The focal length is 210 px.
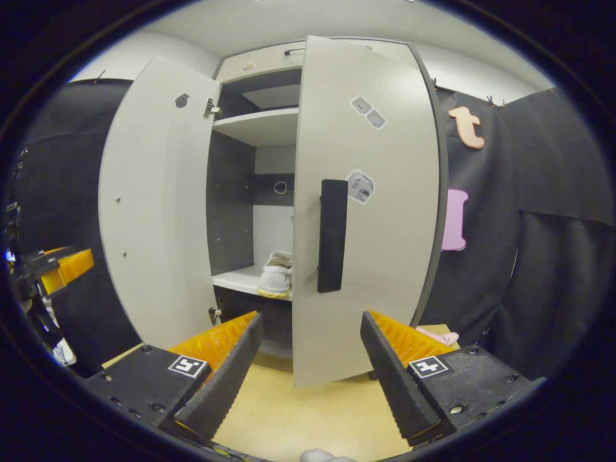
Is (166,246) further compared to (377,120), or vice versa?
(166,246)

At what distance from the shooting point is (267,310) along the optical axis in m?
0.656

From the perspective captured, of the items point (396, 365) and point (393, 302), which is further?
point (393, 302)

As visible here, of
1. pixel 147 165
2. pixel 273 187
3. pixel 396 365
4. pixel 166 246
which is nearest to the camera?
pixel 396 365

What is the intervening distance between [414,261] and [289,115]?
0.415m

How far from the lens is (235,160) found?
1.788 feet

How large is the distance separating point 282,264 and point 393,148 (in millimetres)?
344

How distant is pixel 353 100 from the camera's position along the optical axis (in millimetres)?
250

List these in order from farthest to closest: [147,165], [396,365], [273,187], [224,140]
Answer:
1. [273,187]
2. [224,140]
3. [147,165]
4. [396,365]

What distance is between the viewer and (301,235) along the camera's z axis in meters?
0.266

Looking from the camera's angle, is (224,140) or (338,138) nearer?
(338,138)

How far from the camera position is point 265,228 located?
0.694 meters

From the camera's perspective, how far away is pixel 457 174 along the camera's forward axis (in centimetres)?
69.3

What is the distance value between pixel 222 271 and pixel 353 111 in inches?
20.65

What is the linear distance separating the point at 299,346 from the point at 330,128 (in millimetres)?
388

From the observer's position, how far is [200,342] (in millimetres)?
89

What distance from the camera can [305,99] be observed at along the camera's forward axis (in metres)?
0.237

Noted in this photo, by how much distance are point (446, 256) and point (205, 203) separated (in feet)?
3.077

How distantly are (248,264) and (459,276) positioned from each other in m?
0.919

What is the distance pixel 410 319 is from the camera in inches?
13.51

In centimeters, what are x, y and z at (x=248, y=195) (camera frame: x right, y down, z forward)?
(-19.6, -13.3, 64.0)

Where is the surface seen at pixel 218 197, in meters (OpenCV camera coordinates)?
(-0.232, -0.098, 0.490)

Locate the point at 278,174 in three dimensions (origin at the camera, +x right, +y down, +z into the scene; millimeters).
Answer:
(-97, -215, 654)
